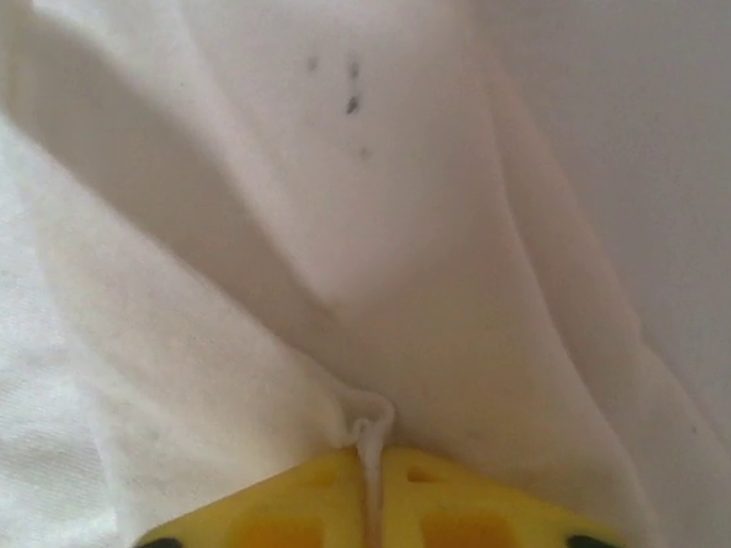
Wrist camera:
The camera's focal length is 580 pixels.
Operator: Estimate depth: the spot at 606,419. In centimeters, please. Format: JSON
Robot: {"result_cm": 9.4}
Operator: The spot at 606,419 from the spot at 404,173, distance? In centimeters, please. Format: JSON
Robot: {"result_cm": 5.2}
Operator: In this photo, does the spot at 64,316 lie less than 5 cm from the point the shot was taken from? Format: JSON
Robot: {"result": false}
